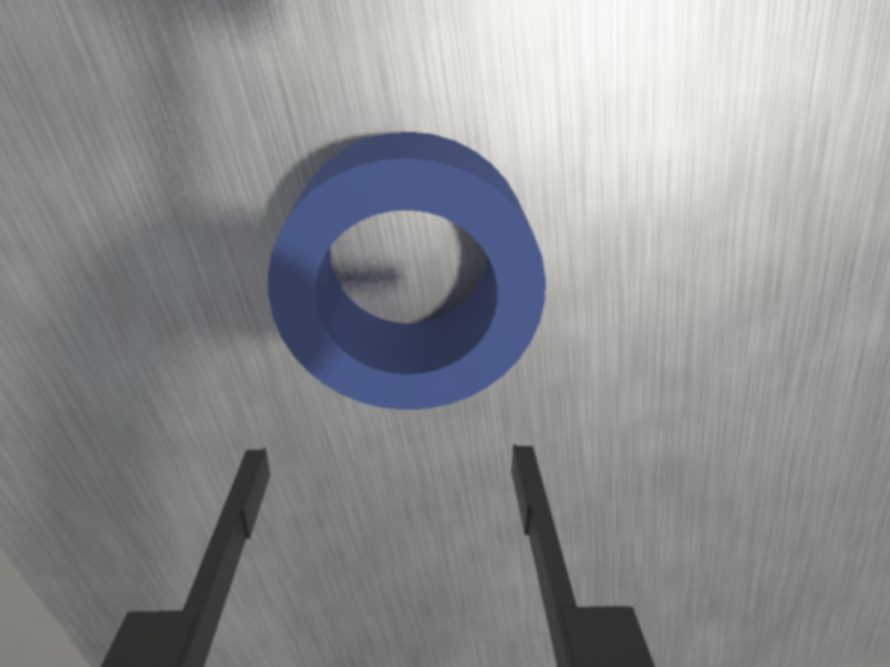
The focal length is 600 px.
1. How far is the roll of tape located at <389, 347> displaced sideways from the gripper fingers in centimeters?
0.5 cm to the left.
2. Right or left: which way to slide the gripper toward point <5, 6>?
Left.
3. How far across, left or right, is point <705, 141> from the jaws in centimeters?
13.4 cm to the right.
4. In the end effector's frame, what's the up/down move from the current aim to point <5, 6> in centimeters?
11.6 cm up.
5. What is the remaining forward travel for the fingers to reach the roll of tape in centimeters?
11.7 cm.
